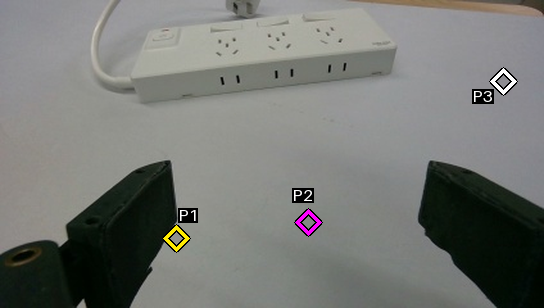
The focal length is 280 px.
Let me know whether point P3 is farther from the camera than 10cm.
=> Yes.
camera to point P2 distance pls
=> 14.7cm from the camera.
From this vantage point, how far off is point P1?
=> Close to 14.6cm.
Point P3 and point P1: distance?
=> Best guess: 26.7cm.
